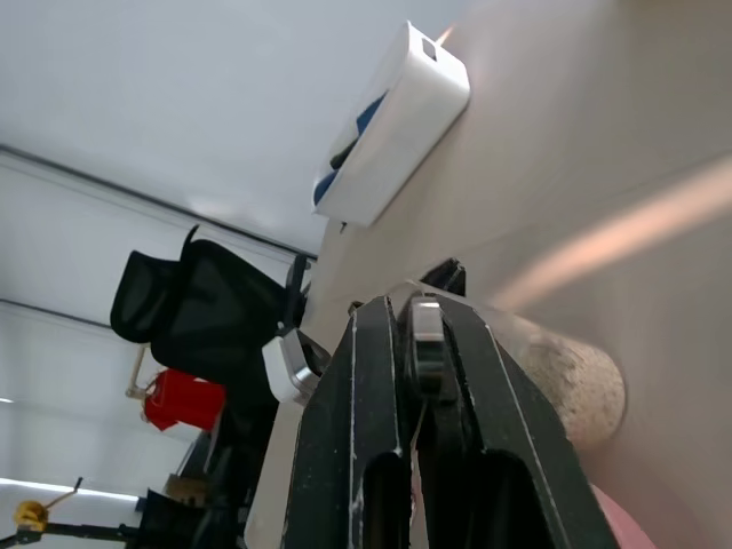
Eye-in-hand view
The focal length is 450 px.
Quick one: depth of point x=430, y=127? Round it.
approximately 48 cm
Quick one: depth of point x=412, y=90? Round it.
approximately 45 cm
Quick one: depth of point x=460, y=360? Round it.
approximately 7 cm
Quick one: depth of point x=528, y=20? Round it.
approximately 42 cm
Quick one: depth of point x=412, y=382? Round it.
approximately 7 cm
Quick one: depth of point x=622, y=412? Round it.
approximately 21 cm
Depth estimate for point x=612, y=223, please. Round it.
approximately 25 cm
